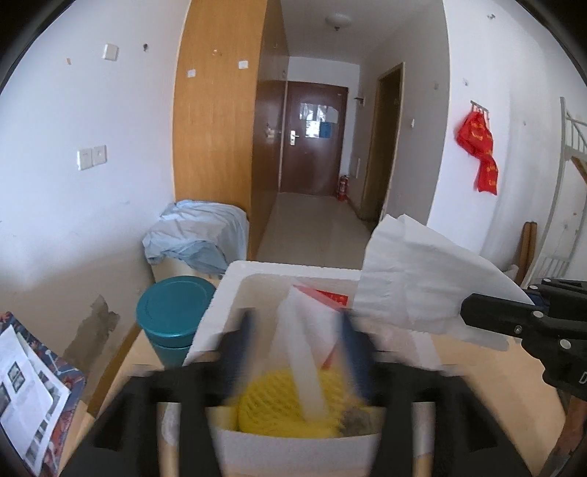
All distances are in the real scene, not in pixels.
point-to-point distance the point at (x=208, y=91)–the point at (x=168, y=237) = 978 millimetres
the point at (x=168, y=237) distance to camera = 1115 millimetres
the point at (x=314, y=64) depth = 2809 millimetres
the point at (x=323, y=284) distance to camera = 208 millimetres
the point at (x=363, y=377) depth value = 70 millimetres
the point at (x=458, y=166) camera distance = 1204 millimetres
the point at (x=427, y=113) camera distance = 1276 millimetres
